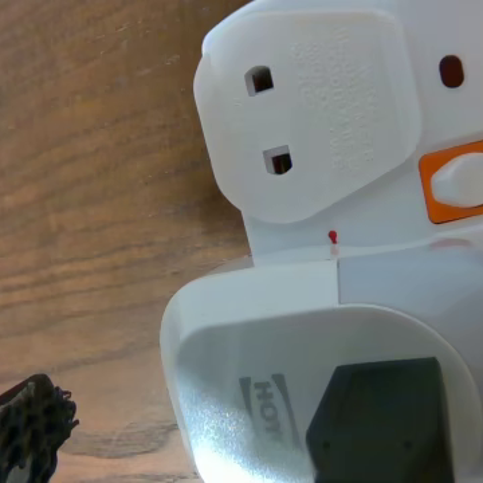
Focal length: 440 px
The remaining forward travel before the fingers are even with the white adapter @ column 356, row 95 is 0.025 meters.
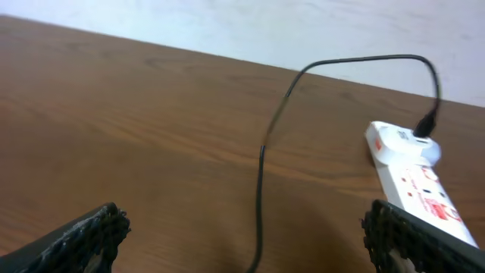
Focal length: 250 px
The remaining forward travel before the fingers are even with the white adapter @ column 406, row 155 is 0.186 meters.
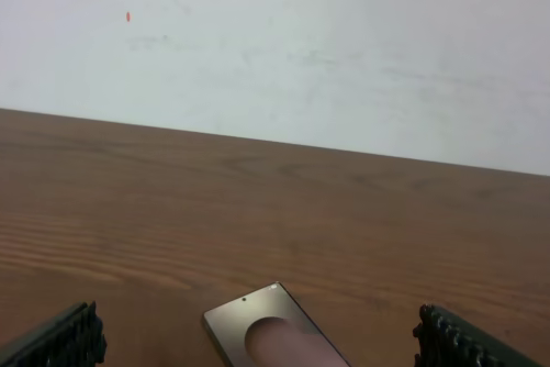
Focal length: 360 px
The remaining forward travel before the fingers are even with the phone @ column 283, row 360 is 0.111 meters.
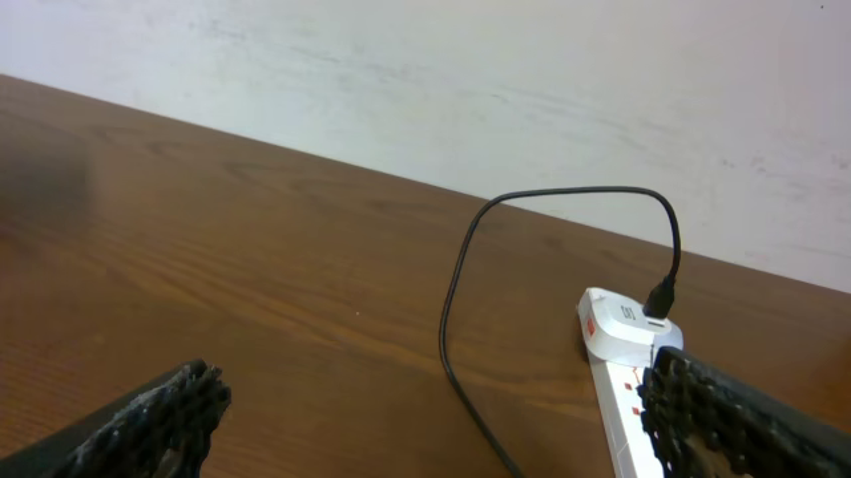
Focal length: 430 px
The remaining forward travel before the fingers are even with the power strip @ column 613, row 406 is 0.158 meters.
